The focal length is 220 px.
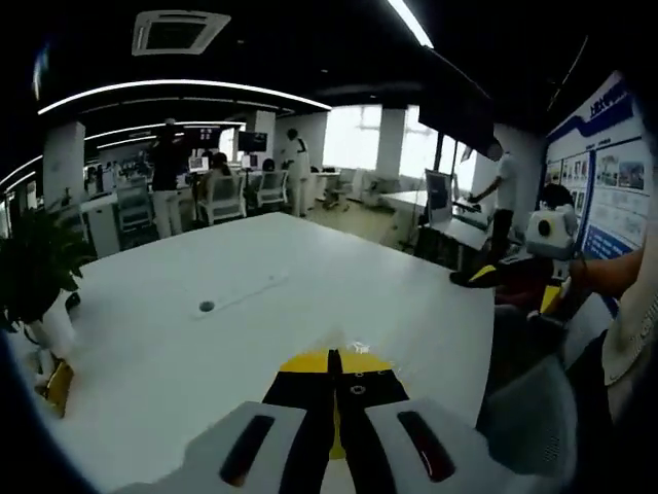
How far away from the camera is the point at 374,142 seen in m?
4.876

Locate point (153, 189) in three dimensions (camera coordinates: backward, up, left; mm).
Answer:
(-1775, 646, 2033)

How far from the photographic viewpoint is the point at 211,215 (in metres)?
2.237

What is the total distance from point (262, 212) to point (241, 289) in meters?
3.100

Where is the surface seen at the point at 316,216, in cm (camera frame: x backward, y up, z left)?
(-412.5, 57.9, 32.9)

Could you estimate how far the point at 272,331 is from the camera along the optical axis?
416 mm

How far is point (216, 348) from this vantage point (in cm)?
34.6

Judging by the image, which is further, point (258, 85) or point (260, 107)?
point (260, 107)

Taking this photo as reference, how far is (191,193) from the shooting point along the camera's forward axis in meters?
2.532

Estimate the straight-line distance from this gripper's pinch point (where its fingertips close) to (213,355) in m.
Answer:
0.340

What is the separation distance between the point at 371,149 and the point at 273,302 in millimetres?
5259

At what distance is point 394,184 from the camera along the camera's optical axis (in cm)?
470.6

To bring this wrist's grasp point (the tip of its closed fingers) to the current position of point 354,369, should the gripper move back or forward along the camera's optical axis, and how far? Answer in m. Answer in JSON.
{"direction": "back", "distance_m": 0.044}

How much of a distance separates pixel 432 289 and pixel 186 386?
670mm

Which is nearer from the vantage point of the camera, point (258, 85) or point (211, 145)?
point (211, 145)

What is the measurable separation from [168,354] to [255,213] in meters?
3.299

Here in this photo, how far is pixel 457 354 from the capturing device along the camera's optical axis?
372mm

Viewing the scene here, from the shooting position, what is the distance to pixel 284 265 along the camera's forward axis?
0.690 metres

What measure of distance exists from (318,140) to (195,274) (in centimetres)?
602.0

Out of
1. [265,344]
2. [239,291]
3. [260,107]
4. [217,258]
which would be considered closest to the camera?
[265,344]

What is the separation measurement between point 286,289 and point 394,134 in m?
5.138

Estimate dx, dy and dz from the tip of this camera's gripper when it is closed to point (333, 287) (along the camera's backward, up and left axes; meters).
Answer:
(-0.469, -0.061, -0.003)

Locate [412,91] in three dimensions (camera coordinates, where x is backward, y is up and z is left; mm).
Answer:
(-3317, 3109, -1586)

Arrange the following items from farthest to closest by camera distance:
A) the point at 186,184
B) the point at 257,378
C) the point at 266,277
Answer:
the point at 186,184
the point at 266,277
the point at 257,378

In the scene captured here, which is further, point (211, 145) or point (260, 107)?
point (260, 107)

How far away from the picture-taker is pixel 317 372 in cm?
8.5

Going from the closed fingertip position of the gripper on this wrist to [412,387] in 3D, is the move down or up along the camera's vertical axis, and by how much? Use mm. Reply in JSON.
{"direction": "down", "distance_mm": 196}
